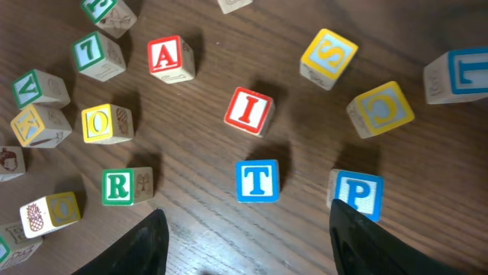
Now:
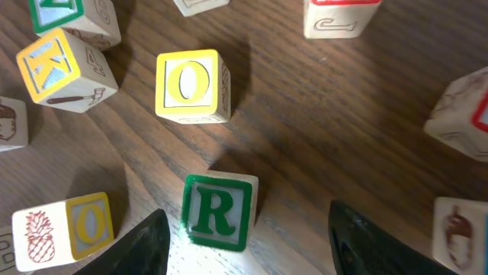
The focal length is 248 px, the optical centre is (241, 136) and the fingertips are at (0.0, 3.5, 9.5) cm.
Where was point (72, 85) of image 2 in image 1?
[41, 133]
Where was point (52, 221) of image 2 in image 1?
[40, 208]
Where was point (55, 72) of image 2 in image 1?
[31, 128]
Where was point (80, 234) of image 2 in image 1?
[57, 214]
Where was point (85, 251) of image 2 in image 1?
[61, 223]
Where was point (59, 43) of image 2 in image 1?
[32, 112]
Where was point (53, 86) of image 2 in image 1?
[31, 136]
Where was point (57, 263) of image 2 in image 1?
[45, 230]
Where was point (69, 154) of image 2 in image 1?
[50, 174]
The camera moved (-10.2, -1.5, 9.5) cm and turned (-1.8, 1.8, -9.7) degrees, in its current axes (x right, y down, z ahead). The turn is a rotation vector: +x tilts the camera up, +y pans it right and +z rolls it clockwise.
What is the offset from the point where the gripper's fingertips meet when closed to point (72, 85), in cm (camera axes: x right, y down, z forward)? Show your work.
Match in image 1: (41, 133)
Lens distortion: small
Corrected for the turn = (41, 133) rotated by (1.8, -1.8, 9.7) degrees = (31, 90)
Parallax in x = 31 - 72 = -41 px
Pixels from centre = 31 - 241 = -210 px
Depth = (focal length * move right - pixels from centre * move ahead) / parallax = (248 * (-10.2) - (-210) * 9.5) / (-41) = (-2529.6 - (-1995)) / (-41) = -534.6 / (-41) = 13.0 cm
Right of the camera = (x - centre x) * depth / focal length = (72 - 241) * 13.0 / 248 = -8.9 cm
Down from the camera = (y - centre y) * depth / focal length = (85 - 136) * 13.0 / 248 = -2.7 cm
Offset = (right, down, depth) - fingertips = (-8.9, -2.7, 13.0) - (0.0, 3.5, 9.5) = (-8.9, -6.2, 3.5) cm
Between the fingers? no
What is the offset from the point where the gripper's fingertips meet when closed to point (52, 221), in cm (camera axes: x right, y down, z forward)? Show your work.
Match in image 1: (40, 208)
Lens distortion: small
Corrected for the turn = (40, 208) rotated by (1.8, -1.8, 9.7) degrees = (19, 165)
Parallax in y = 165 - 221 = -56 px
Pixels from centre = 165 - 136 = 29 px
Depth = (focal length * move down - pixels from centre * move ahead) / parallax = (248 * (-1.5) - 29 * 9.5) / (-56) = (-372 - 275.5) / (-56) = -647.5 / (-56) = 11.6 cm
Right of the camera ≈ -9.0 cm
Down from the camera ≈ 4.1 cm
Offset = (right, down, depth) - fingertips = (-9.0, 4.1, 11.6) - (0.0, 3.5, 9.5) = (-9.0, 0.6, 2.1) cm
Between the fingers? no
